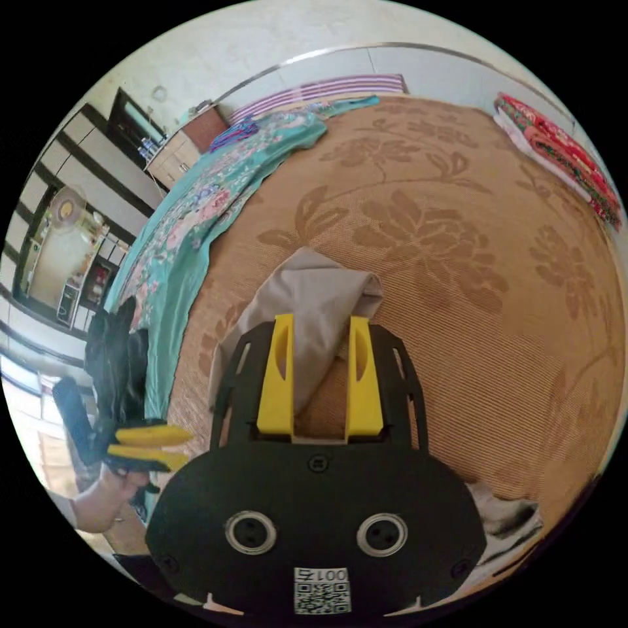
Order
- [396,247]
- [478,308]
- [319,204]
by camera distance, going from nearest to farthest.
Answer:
[478,308] → [396,247] → [319,204]

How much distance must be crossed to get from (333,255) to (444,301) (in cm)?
13.6

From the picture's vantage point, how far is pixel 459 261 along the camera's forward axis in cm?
16.3

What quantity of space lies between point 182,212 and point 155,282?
0.976 ft

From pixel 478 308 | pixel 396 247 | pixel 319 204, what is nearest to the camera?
pixel 478 308

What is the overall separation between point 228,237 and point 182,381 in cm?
25.9

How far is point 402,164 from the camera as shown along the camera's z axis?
0.240 m

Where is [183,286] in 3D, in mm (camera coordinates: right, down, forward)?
(-245, -60, 285)

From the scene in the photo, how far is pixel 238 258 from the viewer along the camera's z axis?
0.269 metres

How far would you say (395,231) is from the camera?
20.1cm

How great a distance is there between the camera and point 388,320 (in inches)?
6.79

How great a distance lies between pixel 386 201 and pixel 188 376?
15.19 inches

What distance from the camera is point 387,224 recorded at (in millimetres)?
208

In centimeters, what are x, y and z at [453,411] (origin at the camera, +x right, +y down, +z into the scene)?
(12.3, 8.2, 12.5)

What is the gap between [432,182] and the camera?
0.208m

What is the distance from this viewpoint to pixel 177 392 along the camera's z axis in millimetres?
224

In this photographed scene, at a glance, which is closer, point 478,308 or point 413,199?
point 478,308

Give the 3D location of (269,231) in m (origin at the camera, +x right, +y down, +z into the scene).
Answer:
(-0.075, -0.140, 0.269)

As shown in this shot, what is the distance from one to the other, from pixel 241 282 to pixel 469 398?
0.302 m

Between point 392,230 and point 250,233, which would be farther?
point 250,233

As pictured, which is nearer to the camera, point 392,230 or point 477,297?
point 477,297

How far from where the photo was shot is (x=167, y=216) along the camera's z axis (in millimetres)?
542

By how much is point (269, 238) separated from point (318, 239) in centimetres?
8.3
